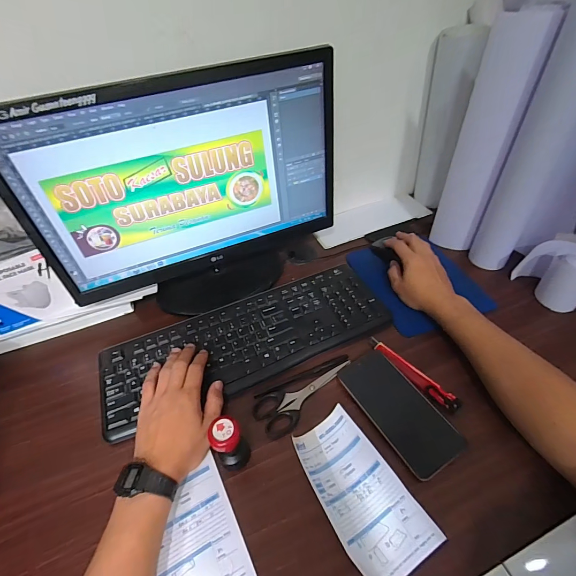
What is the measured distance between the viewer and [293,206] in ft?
1.821

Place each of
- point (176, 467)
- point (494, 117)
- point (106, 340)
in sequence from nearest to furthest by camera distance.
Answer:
1. point (176, 467)
2. point (494, 117)
3. point (106, 340)

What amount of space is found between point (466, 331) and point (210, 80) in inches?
18.32

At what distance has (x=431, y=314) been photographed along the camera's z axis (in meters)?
0.518

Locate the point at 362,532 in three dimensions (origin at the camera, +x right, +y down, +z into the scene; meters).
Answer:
(0.077, 0.253, 0.351)

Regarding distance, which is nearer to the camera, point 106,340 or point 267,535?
point 267,535

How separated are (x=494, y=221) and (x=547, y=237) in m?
0.090

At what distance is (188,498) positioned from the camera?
386 millimetres

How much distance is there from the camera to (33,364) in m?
0.555

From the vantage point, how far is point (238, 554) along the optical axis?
1.140 ft

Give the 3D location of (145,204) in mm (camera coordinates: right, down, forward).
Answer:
(-197, -116, 457)

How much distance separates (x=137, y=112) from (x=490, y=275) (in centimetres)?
61.9

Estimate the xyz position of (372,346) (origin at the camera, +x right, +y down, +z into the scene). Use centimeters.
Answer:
(12.9, 8.8, 51.1)

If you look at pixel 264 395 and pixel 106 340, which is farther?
pixel 106 340

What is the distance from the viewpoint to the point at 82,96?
1.171ft

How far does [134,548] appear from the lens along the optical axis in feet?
1.038

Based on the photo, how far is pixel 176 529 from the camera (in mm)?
366

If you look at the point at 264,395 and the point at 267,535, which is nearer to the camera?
the point at 267,535

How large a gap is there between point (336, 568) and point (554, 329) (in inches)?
19.85

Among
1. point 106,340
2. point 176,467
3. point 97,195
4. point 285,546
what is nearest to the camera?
point 285,546

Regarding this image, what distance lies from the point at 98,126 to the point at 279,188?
251 mm

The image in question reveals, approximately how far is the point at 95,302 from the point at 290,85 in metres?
0.437

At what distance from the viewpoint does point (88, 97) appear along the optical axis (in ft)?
1.179
